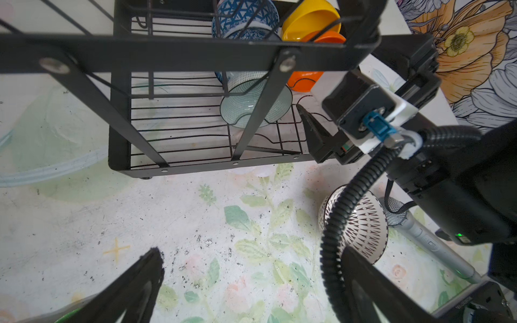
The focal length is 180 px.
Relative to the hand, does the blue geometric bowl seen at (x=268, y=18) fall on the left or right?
Right.
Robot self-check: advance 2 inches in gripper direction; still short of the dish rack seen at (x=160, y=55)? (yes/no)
No.
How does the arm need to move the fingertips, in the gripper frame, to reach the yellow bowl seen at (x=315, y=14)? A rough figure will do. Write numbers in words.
Five inches to the right, then six inches up, then thirteen inches forward.
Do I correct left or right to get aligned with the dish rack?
Left.
